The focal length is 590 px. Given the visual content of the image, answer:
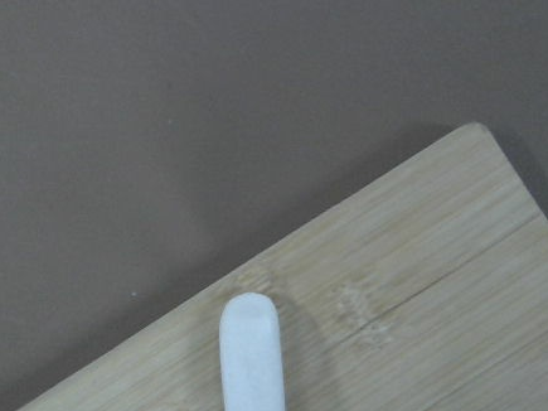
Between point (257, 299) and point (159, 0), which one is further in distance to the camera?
point (159, 0)

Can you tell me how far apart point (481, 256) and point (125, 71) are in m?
0.12

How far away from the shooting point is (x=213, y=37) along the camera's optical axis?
18.9cm

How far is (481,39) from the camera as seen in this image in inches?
7.51

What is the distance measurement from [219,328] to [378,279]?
0.05m

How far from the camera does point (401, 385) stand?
0.17 meters

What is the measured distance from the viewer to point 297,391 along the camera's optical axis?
0.573 ft

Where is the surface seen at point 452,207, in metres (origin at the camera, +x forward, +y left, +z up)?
(0.176, -0.053, -0.001)

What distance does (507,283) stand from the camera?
0.18 meters

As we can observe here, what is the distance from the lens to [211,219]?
18.9 centimetres

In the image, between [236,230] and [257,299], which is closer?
[257,299]

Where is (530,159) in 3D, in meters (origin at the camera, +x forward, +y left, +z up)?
(0.191, -0.083, 0.015)

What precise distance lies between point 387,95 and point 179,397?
114 mm

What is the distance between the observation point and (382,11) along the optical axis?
0.19 m

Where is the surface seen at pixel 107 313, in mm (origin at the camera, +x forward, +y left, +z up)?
(188, 54, -35)

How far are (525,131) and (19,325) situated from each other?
17.5 centimetres

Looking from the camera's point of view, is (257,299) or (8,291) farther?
(8,291)

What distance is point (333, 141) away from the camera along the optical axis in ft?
0.62

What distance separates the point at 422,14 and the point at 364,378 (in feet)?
0.38

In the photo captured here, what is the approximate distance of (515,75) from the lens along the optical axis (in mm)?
191

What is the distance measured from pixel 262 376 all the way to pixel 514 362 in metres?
0.08
